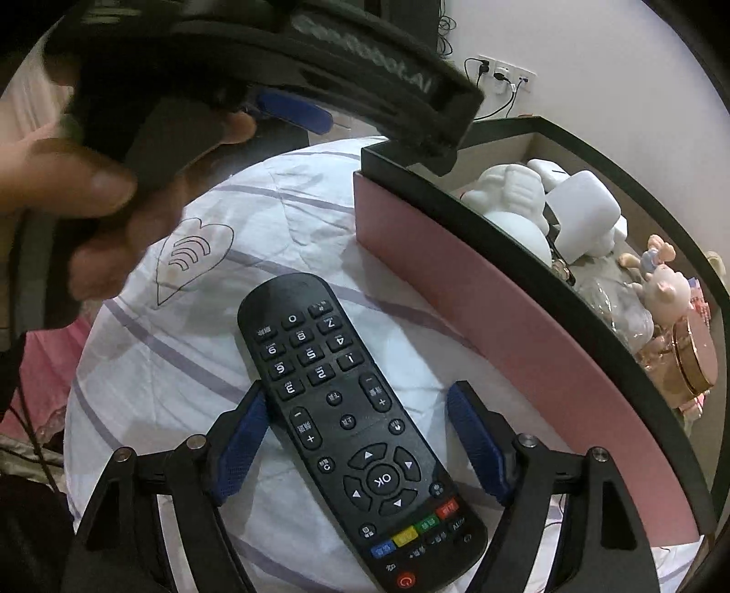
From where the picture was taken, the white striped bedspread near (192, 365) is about 11.2 cm away.
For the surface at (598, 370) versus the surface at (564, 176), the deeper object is the surface at (564, 176).
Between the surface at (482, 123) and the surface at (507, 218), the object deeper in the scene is the surface at (482, 123).
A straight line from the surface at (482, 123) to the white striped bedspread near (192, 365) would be 22.2 cm long.
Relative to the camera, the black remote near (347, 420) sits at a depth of 9.3 cm.
